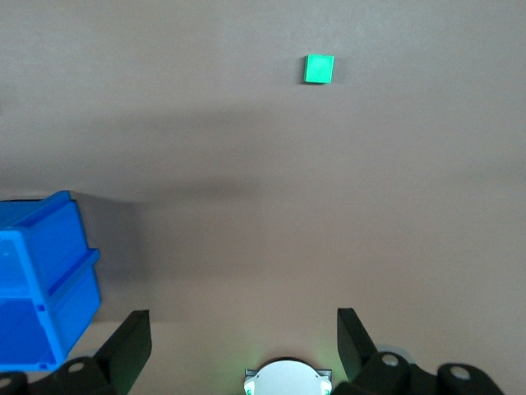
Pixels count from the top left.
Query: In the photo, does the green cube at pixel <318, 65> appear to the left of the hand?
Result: no
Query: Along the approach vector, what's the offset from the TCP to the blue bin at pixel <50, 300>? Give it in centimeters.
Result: It's 28.3 centimeters.
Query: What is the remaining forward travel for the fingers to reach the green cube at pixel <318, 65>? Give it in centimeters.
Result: 29.3 centimeters more.
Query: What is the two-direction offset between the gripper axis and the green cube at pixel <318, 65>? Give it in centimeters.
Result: It's 8.6 centimeters right and 20.9 centimeters up.
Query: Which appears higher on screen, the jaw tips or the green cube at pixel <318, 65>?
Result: In the camera image, the green cube at pixel <318, 65> appears higher than the jaw tips.
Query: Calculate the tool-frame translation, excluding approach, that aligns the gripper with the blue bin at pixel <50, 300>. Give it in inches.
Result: Go 11.7 inches left and 4.8 inches down.
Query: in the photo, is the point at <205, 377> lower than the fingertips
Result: Yes.
